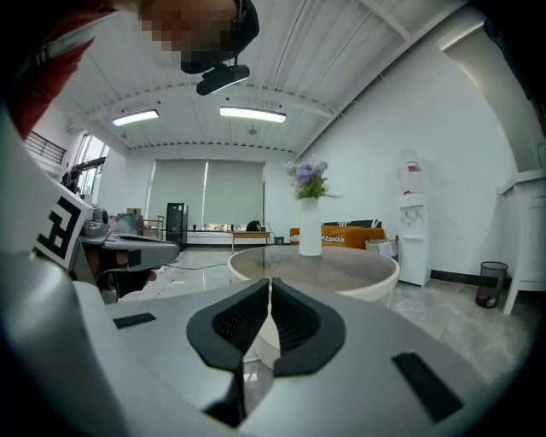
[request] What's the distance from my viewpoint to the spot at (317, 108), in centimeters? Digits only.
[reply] 186.2
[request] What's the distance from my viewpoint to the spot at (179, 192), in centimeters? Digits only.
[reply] 316.8
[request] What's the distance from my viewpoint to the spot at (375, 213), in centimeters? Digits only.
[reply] 151.1
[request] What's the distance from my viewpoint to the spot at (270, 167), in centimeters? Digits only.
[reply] 363.6
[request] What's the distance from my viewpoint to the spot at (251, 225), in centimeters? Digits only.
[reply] 345.4
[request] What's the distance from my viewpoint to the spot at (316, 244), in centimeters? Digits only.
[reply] 48.0
